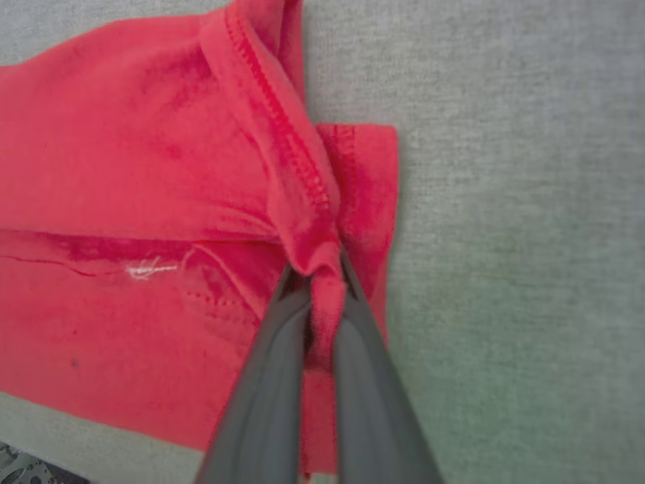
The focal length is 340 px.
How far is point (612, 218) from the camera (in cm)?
8.9
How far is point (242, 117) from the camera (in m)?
0.101
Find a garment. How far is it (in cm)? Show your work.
Location: (108, 179)
Edge pixels: (132, 19), (132, 429)
Span in the image = 429 - 19 = 410 px
True span: about 16.0 cm
Depth = focal length * true span / span in the image = 340 * 16.0 / 410 = 13.3 cm
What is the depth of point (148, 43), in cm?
12.2
